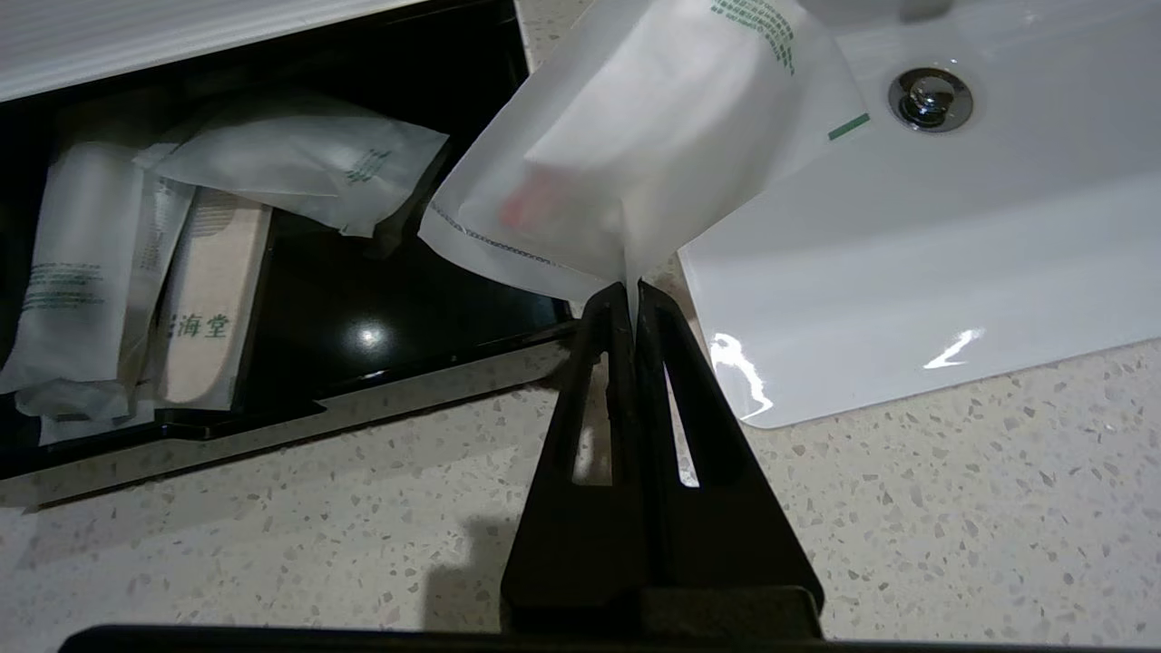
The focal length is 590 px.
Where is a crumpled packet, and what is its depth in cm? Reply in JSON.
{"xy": [298, 160], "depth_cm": 22.2}
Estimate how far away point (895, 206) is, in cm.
39.9
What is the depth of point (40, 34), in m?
0.21
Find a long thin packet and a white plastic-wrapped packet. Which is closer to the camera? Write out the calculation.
Long thin packet: at (76, 273), depth ≈ 19.4 cm
White plastic-wrapped packet: at (654, 137), depth ≈ 12.5 cm
Depths: 12.5 < 19.4
Answer: white plastic-wrapped packet
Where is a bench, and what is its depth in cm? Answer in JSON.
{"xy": [908, 507], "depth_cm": 19.8}
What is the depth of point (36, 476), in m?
0.18
